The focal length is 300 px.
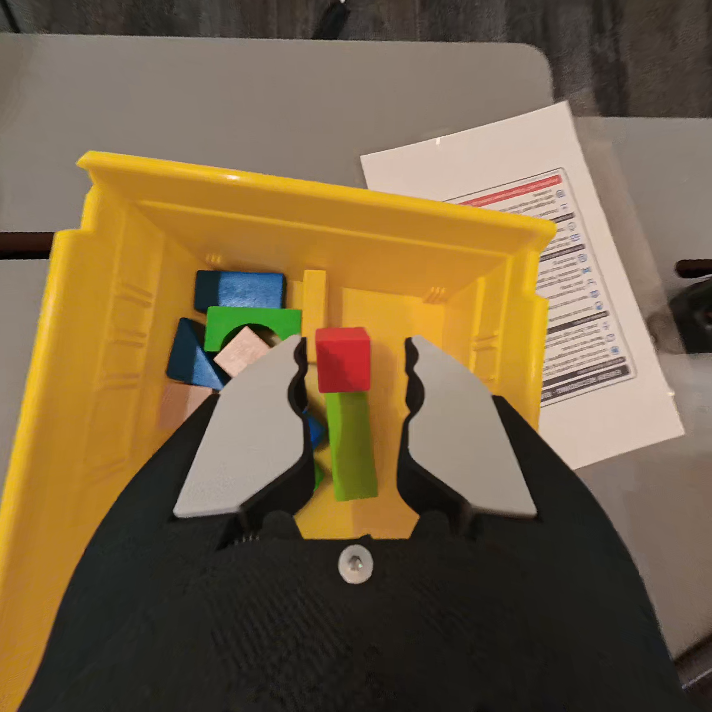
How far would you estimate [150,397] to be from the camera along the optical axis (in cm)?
17.9

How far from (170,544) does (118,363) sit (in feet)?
0.44

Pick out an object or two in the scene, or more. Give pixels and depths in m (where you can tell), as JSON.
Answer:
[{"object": "red cube", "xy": [342, 358], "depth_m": 0.154}, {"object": "plain wooden cube", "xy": [241, 353], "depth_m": 0.193}, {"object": "printed sheet", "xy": [543, 289]}, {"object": "yellow box", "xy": [308, 192], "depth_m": 0.130}, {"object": "long green block", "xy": [353, 442], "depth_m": 0.205}, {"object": "green arch", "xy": [250, 321], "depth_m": 0.194}]

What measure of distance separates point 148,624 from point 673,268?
0.48 meters

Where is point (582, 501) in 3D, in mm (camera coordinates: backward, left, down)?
(-63, -48, 31)

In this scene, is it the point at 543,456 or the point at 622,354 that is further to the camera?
the point at 622,354

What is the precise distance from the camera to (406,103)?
0.797ft

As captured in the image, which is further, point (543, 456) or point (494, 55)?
point (494, 55)

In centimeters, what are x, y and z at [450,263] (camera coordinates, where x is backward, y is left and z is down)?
(-17.1, -5.4, -5.3)

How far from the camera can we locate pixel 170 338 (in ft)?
0.62

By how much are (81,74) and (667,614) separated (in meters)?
0.71

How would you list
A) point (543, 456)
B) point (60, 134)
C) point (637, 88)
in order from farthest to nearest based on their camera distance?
point (637, 88)
point (60, 134)
point (543, 456)

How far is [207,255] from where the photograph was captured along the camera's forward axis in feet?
0.66

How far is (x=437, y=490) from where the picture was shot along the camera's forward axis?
6.6cm

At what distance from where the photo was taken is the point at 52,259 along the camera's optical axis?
4.81 inches

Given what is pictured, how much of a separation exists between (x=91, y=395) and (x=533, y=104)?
371mm

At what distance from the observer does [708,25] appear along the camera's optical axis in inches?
43.12

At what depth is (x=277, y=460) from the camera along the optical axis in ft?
0.23
